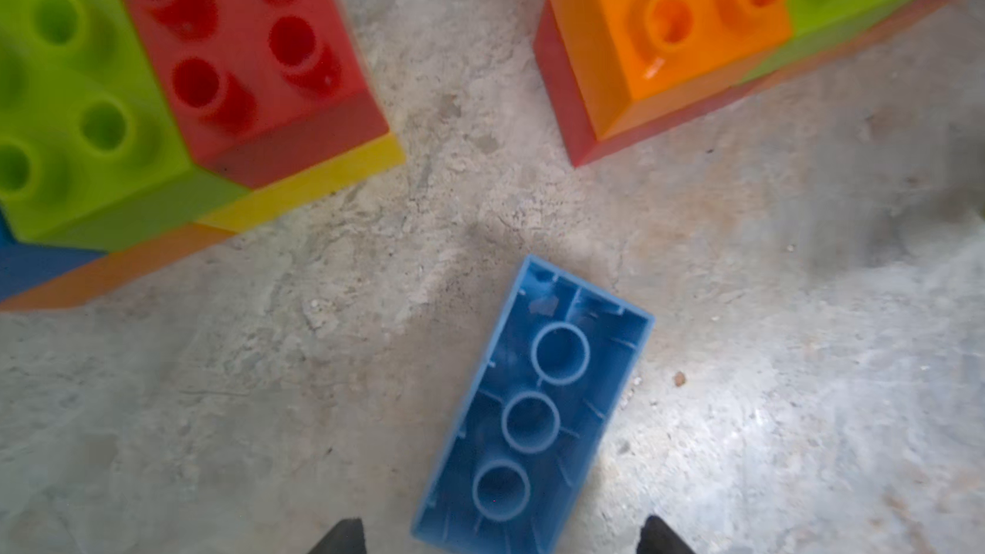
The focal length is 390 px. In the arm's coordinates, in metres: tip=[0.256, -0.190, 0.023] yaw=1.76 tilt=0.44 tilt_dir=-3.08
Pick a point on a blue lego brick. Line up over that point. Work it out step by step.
Blue lego brick: pixel (532, 421)
Where the gripper would land: (502, 529)
Error right in the image ≈ 0.008 m
Error up in the image ≈ 0.026 m
Image right, in the arm's axes = (cos(yaw), sin(yaw)) = (cos(1.76), sin(1.76)) = (-0.188, 0.982)
Image up, in the arm's axes = (-sin(yaw), cos(yaw)) = (-0.982, -0.188)
Move = error right · image right + error up · image up = 0.008 · (-0.188, 0.982) + 0.026 · (-0.982, -0.188) = (-0.027, 0.003) m
Goal = tip + move = (0.256, -0.190) + (-0.027, 0.003) = (0.229, -0.187) m
Length of the move = √((-0.027)² + 0.003²) = 0.027 m
Lined up already (within 0.02 m)? 0.027 ≥ 0.02, so no
